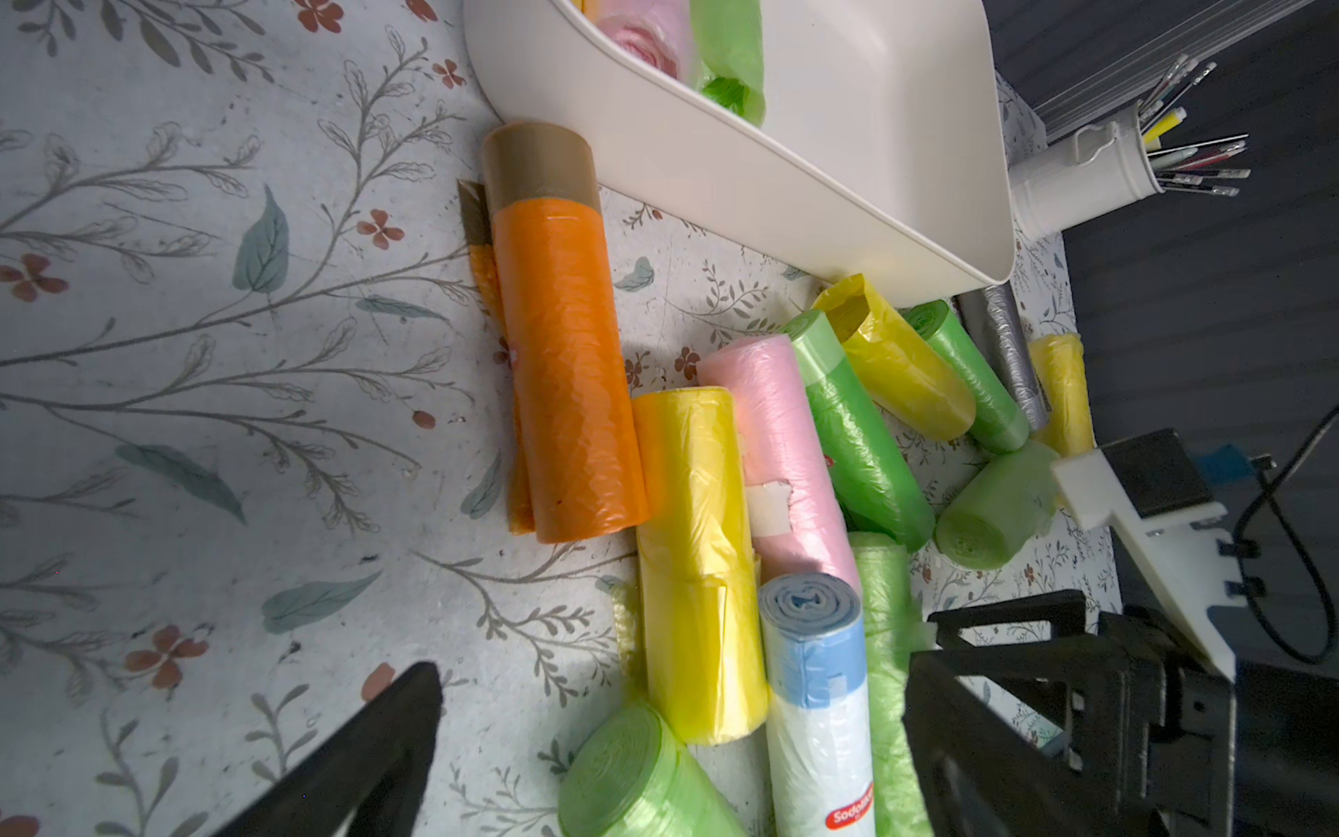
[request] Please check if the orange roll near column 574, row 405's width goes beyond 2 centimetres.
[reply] Yes.
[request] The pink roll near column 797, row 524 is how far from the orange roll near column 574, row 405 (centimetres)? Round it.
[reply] It's about 12 centimetres.
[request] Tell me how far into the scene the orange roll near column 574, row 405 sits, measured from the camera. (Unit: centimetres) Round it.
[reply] Looks like 17 centimetres.
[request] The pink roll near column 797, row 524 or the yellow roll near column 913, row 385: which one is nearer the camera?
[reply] The pink roll, it seems.
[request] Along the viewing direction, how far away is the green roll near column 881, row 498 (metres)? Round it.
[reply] Maybe 0.27 metres.
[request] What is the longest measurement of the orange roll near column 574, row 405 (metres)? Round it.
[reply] About 0.14 metres.
